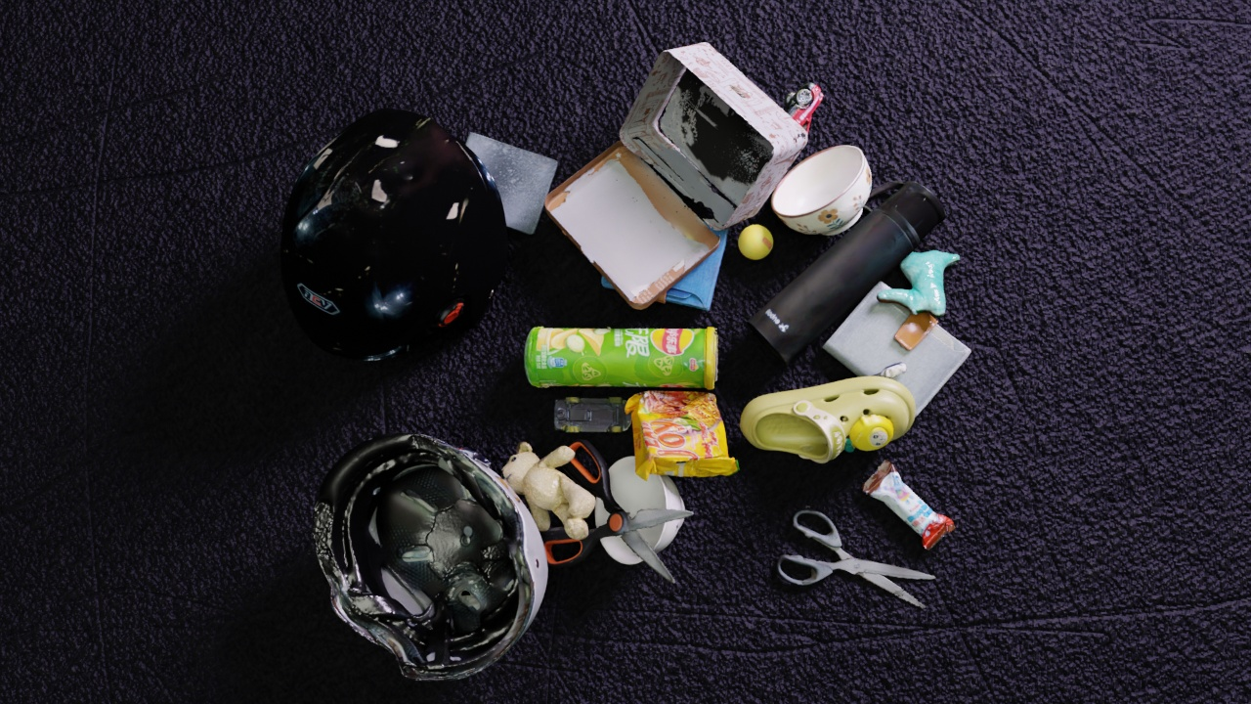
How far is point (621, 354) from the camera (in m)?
0.995
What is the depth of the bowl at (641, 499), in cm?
101.0
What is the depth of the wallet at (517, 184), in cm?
109.3
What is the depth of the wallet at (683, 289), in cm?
105.2
